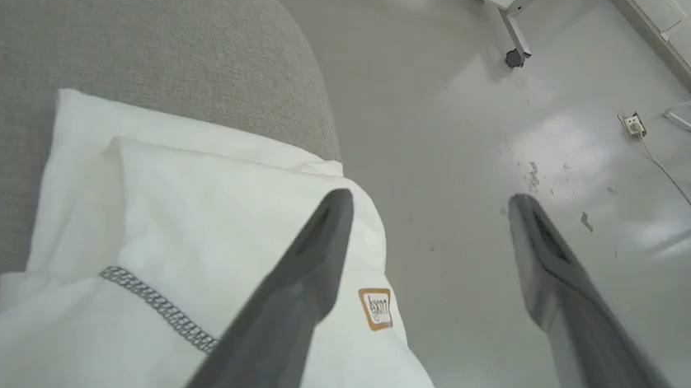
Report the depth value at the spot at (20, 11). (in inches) 8.8 in
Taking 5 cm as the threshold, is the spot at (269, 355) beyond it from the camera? yes
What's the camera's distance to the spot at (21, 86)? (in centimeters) 20.8 cm
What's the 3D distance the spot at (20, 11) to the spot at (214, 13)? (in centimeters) 11.3 cm
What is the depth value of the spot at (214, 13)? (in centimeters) 30.2 cm
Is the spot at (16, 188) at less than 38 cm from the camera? yes
